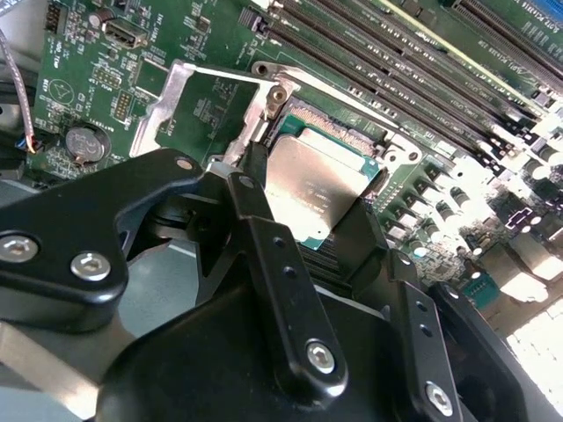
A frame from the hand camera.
Operator: What is the depth separation between point column 429, row 52 and point column 470, row 163, the farther of the two?
Robot: Roughly 3.5 cm.
Operator: What's the camera depth reading for point column 535, row 35?
Robot: Roughly 15.9 cm.
Operator: Tell me which of point column 559, row 247 and point column 289, row 184 is more distant from the lens.
Robot: Point column 559, row 247.
Operator: How far is point column 427, row 40 from me, looking through this camera?
Robot: Roughly 15.7 cm.
Operator: camera to point column 288, row 187 distance pls
Robot: Roughly 14.7 cm.
